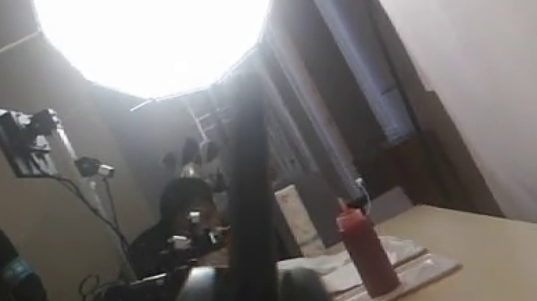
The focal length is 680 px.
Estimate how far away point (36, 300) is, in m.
1.972
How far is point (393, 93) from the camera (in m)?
3.320
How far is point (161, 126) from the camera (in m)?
4.381
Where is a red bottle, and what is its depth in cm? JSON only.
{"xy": [360, 237], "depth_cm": 136.4}
